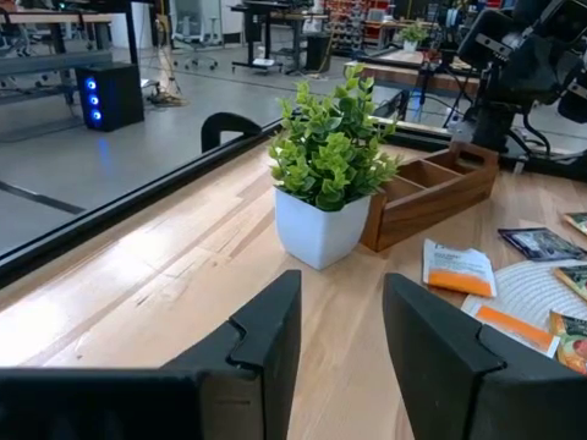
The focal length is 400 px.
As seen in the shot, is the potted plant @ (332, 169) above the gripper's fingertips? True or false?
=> True
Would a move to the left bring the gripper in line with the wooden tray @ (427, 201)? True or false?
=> False
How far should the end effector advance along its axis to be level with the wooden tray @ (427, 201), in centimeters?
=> 32.8 cm
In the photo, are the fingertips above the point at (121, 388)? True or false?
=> True
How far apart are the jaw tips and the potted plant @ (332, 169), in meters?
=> 0.211 m
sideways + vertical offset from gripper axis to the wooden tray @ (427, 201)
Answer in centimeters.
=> 11.5 cm right, 7.2 cm down
